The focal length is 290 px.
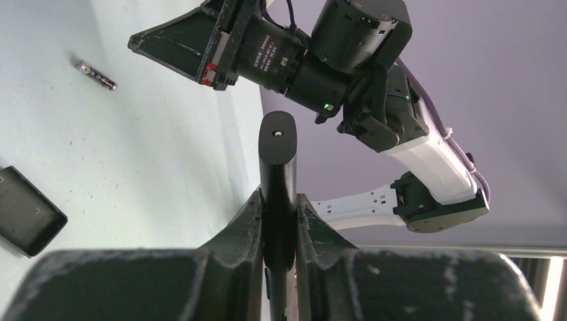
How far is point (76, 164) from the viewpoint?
26.7 centimetres

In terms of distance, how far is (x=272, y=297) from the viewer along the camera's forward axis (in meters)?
0.14

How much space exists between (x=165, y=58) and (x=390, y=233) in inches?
33.03

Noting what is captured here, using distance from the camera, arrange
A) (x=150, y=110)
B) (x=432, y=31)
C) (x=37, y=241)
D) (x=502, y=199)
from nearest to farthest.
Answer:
1. (x=37, y=241)
2. (x=150, y=110)
3. (x=432, y=31)
4. (x=502, y=199)

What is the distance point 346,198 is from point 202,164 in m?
0.27

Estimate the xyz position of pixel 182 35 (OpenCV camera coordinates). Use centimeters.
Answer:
(-9.6, -11.6, 26.5)

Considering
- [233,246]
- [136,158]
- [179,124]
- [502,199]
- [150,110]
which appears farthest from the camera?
[502,199]

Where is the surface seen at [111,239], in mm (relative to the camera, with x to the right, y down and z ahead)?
(-184, 82, 301)

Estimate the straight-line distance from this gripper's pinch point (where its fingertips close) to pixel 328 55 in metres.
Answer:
0.15

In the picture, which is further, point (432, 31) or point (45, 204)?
point (432, 31)

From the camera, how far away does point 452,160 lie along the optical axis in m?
0.35

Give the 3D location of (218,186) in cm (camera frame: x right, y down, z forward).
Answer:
(-12.7, 4.8, 54.3)

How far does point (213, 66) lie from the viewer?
0.25 meters

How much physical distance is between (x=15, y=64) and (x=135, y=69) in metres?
0.13

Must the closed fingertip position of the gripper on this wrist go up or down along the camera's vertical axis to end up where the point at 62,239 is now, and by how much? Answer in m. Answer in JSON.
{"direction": "down", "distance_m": 0.051}

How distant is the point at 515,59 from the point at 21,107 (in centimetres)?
94.5

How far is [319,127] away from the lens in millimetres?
860

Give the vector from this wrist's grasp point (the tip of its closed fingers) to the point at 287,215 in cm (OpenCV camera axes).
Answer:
(0.2, 0.2, -3.9)

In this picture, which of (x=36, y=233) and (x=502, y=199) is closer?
(x=36, y=233)

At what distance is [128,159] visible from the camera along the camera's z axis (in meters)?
0.33

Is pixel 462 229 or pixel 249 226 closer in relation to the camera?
pixel 249 226

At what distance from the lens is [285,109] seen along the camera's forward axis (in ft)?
2.82

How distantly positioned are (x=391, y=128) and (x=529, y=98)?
2.313ft

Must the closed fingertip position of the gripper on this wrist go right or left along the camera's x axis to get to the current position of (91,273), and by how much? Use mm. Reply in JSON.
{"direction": "left", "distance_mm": 21}

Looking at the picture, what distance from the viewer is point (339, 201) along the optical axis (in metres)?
0.55

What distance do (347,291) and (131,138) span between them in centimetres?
35.4

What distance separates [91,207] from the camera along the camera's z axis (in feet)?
0.92
